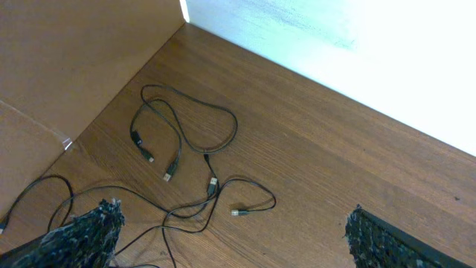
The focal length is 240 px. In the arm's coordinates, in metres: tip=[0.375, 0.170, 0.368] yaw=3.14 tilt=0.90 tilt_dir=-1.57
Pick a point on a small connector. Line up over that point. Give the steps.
Small connector: at (236, 212)
Going straight down, the gripper lands at: (236, 241)
Gap right in the picture ≈ 0.001 m
Gap up in the picture ≈ 0.051 m
Picture right, in the arm's axes = (cos(yaw), sin(yaw)) = (cos(3.14), sin(3.14)) = (-1.000, 0.002)
Picture up, in the arm's axes = (-sin(yaw), cos(yaw)) = (-0.002, -1.000)
Move = gap right × picture right + gap up × picture up = 0.001 × (-1.000, 0.002) + 0.051 × (-0.002, -1.000) = (-0.001, -0.051) m
New position = tip + move = (0.375, 0.170) + (-0.001, -0.051) = (0.374, 0.119) m
Distance to move = √((-0.001)² + (-0.051)²) = 0.051 m
Lined up already (within 0.02 m)? 0.051 ≥ 0.02, so no
